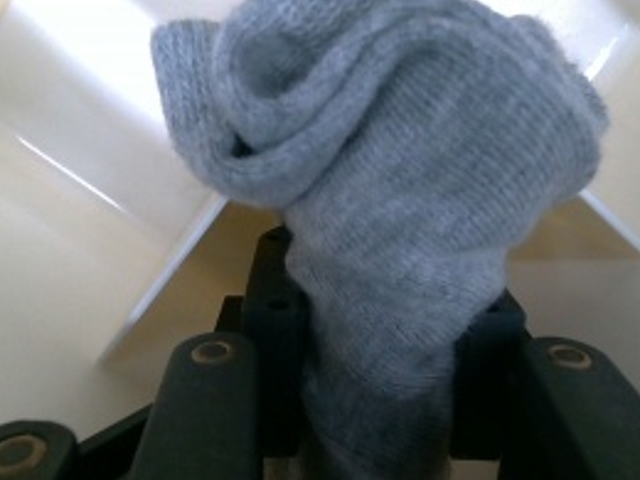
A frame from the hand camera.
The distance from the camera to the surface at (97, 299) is 9.3cm.
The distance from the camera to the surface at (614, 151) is 10.7cm.
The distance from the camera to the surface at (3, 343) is 7.3cm.
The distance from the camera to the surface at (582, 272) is 9.4cm.
